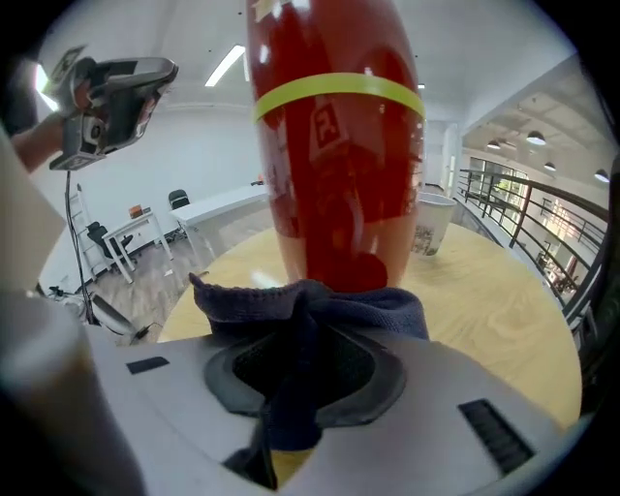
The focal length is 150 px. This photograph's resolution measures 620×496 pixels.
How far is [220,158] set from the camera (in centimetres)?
327.4

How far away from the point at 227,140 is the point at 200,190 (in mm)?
1566

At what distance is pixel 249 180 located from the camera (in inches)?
162.57

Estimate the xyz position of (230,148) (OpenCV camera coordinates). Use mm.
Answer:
(-2158, -2702, 3368)

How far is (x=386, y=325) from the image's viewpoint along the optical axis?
7.8 centimetres

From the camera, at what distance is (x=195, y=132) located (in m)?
2.536

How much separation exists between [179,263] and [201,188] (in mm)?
2496

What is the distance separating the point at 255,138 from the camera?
3.777m

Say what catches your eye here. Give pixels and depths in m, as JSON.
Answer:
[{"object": "limp cloth", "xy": [320, 305], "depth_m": 0.095}]

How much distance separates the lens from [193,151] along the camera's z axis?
269.8 cm

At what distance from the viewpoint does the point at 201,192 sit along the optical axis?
3.176 meters

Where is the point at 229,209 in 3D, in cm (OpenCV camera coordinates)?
(-28.9, -13.2, 49.6)

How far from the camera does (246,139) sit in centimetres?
359.7

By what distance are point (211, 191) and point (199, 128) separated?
5.592ft
